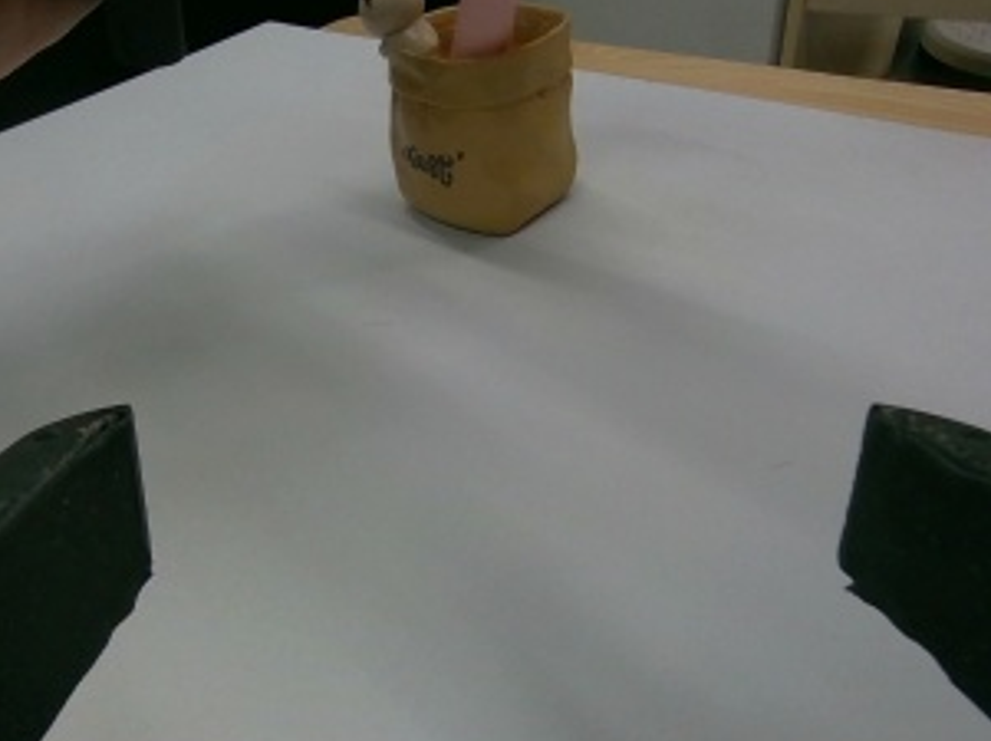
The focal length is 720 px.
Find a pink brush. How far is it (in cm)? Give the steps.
Position in the image: (482, 37)
Endpoints: (459, 19), (511, 26)
Apparent span = √((511 − 459)² + (26 − 19)²) = 52 px
Physical span ≈ 2.0 cm
Depth = focal length × physical span ÷ apparent span = 720 × 2.0 ÷ 52 = 27.7 cm
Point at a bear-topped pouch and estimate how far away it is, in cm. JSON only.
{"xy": [479, 110], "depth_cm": 27.7}
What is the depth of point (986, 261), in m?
0.25
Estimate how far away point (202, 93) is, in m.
0.54
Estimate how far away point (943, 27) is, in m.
1.55
